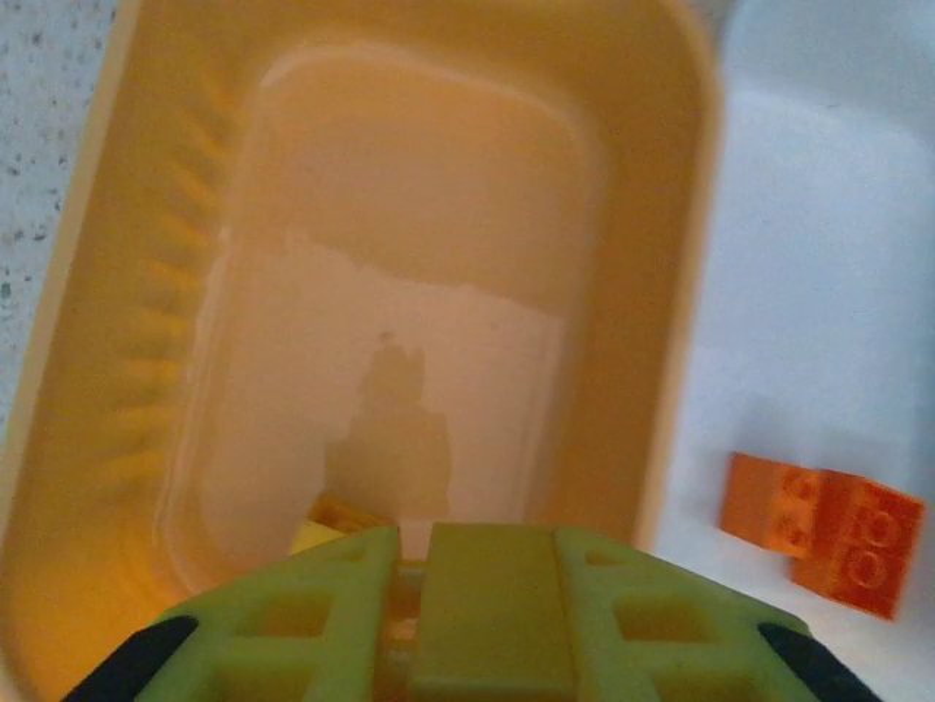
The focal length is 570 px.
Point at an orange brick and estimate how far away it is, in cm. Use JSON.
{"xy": [770, 496], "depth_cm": 20.5}
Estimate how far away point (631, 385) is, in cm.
17.4
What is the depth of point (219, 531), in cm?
19.8
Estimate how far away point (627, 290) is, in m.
0.19
